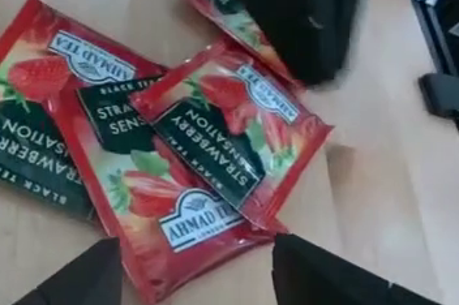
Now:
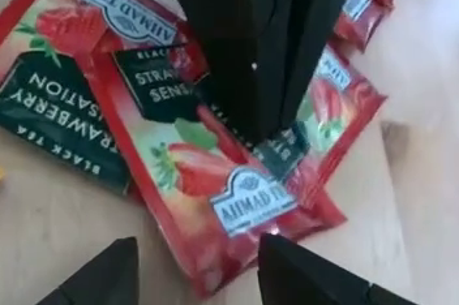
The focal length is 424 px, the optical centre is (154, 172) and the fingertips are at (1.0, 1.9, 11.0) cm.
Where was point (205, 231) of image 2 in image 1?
[154, 248]
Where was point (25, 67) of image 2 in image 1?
out of view
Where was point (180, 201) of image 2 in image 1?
[133, 221]
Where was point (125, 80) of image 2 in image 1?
[88, 114]
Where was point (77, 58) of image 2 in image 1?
[44, 103]
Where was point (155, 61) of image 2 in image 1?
[116, 96]
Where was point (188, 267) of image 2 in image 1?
[137, 279]
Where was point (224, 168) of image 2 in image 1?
[174, 192]
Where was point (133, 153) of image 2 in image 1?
[93, 181]
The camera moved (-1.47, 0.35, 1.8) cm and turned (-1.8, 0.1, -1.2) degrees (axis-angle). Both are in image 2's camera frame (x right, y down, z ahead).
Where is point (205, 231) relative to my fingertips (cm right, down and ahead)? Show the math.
Match in image 1: (154, 248)
Lens distortion: small
Corrected for the turn = (154, 248) rotated by (1.8, -0.1, 1.2) degrees = (152, 234)
Parallax in x = 152 - 205 = -53 px
Pixels from centre = 152 - 154 = -2 px
Depth = (focal length * move right - pixels from centre * move ahead) / parallax = (424 * (-1.47) - (-2) * 1.8) / (-53) = (-623.28 - (-3.6)) / (-53) = -619.68 / (-53) = 11.7 cm
Right of the camera = (x - centre x) * depth / focal length = (205 - 154) * 11.7 / 424 = 1.4 cm
Down from the camera = (y - centre y) * depth / focal length = (231 - 172) * 11.7 / 424 = 1.6 cm
From the fingertips = (right, down, depth) - fingertips = (1.4, 1.6, 11.7) - (1.0, 1.9, 11.0) = (0.4, -0.3, 0.7) cm
Between the fingers? maybe
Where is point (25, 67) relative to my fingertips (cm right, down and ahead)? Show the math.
Match in image 1: out of view, so can't triangulate
Estimated depth ~ 11.7 cm
Right of the camera = (x - centre x) * depth / focal length = (25 - 154) * 11.7 / 424 = -3.6 cm
Down from the camera = (y - centre y) * depth / focal length = (67 - 172) * 11.7 / 424 = -2.9 cm
From the fingertips = (right, down, depth) - fingertips = (-3.6, -2.9, 11.7) - (1.0, 1.9, 11.0) = (-4.6, -4.8, 0.7) cm
Between the fingers? no
